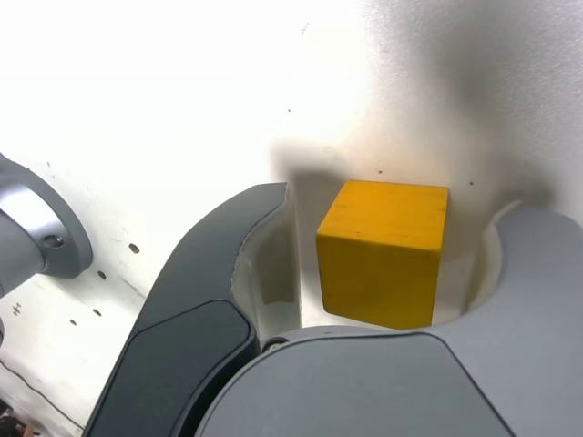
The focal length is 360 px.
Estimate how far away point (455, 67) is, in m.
0.114
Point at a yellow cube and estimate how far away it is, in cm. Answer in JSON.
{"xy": [379, 237], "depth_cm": 11.6}
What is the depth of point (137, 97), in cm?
17.2
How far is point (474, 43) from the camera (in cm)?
10.8
